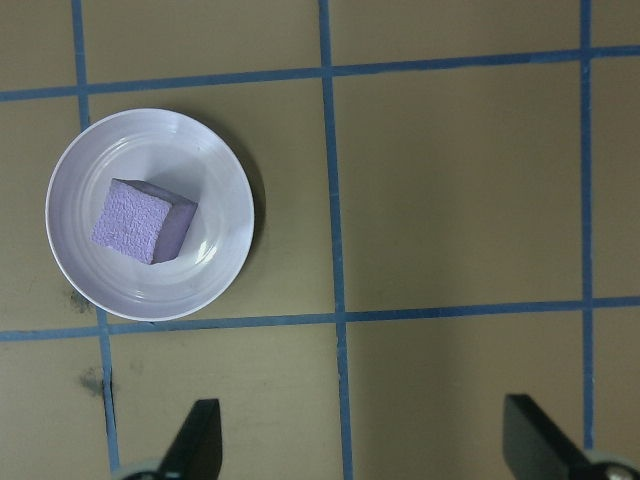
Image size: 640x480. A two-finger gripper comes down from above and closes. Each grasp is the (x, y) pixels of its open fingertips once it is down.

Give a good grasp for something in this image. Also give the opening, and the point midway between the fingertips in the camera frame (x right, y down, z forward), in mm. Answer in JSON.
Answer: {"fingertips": [[129, 266], [164, 174]], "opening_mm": 90, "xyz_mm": [-160, -15, 414]}

